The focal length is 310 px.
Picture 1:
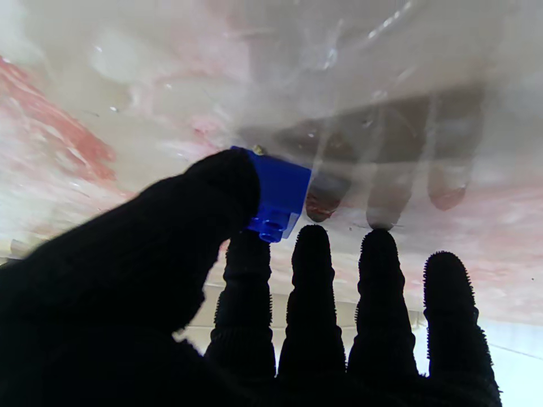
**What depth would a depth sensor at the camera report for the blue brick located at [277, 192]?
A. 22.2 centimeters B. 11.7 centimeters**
B

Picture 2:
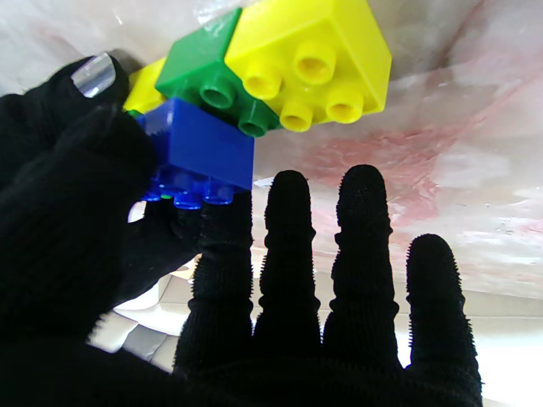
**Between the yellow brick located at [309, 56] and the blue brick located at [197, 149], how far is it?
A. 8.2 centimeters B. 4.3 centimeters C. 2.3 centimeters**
B

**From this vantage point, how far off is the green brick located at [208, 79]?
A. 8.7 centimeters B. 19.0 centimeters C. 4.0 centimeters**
A

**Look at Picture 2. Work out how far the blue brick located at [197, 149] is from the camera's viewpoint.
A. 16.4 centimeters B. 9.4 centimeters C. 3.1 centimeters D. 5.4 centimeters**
B

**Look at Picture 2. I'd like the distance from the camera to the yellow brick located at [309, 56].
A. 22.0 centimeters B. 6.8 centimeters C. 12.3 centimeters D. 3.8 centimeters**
B

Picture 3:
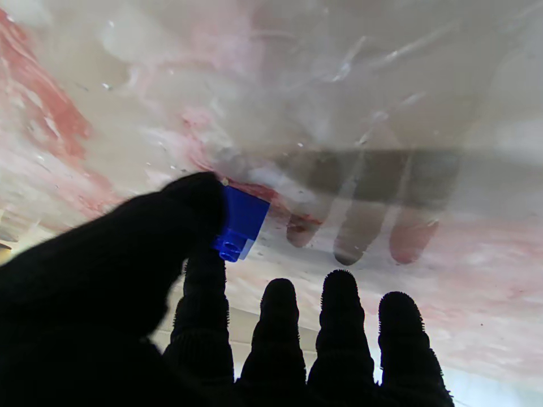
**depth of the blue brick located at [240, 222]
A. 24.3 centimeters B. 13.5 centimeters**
B

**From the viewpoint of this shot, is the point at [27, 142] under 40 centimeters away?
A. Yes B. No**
A

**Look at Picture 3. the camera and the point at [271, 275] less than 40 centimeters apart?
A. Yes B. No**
A

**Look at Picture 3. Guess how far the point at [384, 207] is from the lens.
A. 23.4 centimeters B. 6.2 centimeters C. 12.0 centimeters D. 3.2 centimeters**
C

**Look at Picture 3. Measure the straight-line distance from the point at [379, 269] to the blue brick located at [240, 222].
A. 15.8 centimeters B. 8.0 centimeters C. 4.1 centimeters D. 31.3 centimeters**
B

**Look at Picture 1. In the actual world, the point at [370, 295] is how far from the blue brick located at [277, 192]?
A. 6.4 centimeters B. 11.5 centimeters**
A

